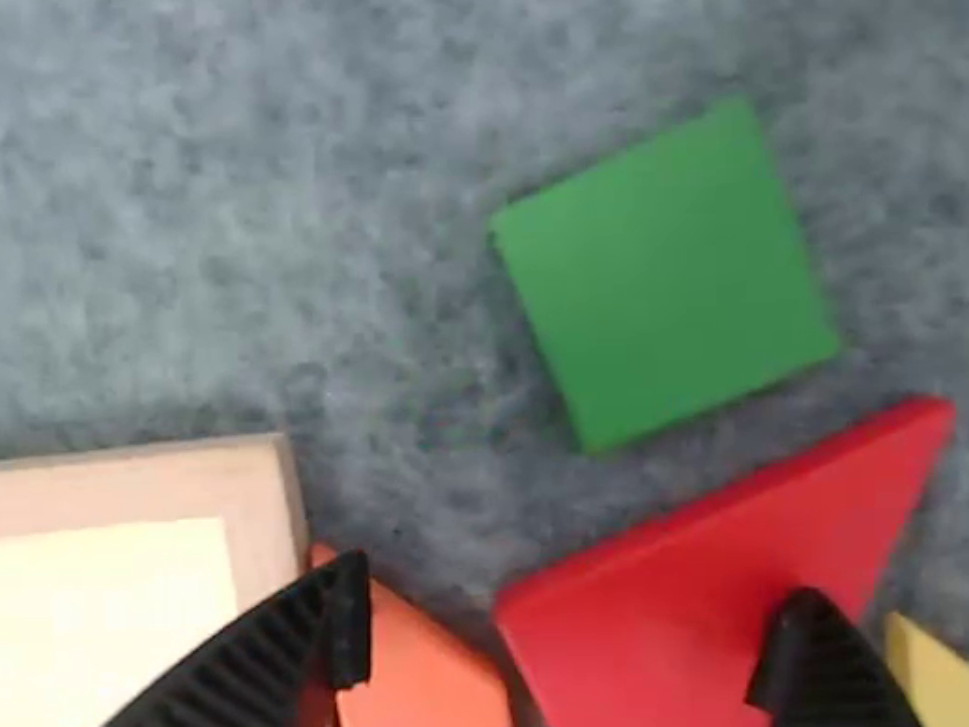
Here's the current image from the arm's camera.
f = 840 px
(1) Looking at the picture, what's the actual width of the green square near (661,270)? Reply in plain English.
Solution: The green square near (661,270) has a width of 1.3 in.
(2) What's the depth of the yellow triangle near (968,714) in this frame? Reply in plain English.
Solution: The camera sees the yellow triangle near (968,714) at a depth of 4.7 in.
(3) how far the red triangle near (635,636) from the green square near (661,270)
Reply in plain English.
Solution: The distance of the red triangle near (635,636) from the green square near (661,270) is about 2.0 in.
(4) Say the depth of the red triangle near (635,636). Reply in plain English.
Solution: In this image, the depth of the red triangle near (635,636) is roughly 4.7 in.
